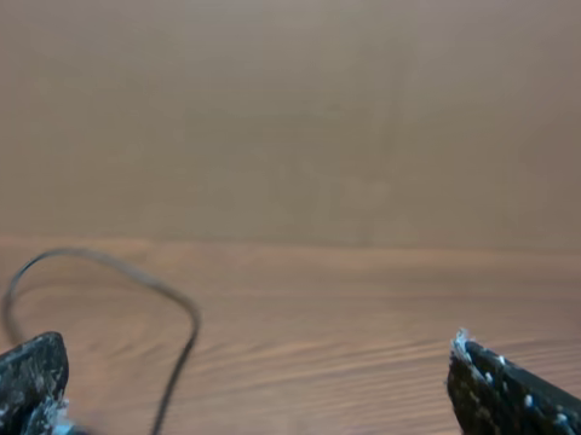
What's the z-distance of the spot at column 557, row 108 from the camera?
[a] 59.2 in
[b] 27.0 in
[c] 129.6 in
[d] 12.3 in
[b] 27.0 in
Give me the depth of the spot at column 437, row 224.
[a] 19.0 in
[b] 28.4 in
[b] 28.4 in
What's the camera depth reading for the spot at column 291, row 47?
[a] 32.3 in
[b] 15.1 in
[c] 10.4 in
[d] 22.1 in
[d] 22.1 in
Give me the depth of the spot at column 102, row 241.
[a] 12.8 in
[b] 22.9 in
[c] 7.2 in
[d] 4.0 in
[b] 22.9 in
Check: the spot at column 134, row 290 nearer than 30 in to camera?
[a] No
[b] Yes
[b] Yes
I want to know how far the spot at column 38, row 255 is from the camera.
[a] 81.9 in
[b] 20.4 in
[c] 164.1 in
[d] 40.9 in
[b] 20.4 in
